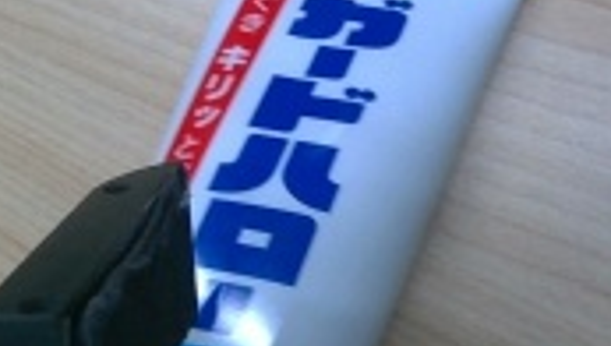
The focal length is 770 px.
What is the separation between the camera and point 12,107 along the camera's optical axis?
16.8 centimetres

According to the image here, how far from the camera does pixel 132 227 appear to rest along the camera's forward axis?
0.080 meters

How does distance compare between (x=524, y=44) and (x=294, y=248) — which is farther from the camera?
(x=524, y=44)

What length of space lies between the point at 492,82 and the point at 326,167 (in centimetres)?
5.0

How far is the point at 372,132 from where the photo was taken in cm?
13.3

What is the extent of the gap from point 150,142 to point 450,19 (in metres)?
0.067

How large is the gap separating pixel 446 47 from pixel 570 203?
0.132ft

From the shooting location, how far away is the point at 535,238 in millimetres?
149

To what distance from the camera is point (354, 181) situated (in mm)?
129

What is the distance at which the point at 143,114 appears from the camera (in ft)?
0.542

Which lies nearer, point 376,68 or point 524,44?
point 376,68

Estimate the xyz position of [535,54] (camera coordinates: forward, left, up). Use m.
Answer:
(0.160, -0.049, 0.025)

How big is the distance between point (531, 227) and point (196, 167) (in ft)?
0.219

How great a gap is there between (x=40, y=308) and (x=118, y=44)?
0.369 ft

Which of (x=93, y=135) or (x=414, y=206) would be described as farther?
(x=93, y=135)

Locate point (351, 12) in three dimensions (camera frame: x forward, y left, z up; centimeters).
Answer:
(14.7, -0.9, 3.1)

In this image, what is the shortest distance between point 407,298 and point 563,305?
3.0 cm

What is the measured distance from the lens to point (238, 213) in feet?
0.414

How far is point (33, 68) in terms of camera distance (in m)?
0.170

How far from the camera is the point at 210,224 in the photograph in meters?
0.127

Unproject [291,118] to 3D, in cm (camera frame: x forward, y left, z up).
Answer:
(13.4, 0.2, 1.0)
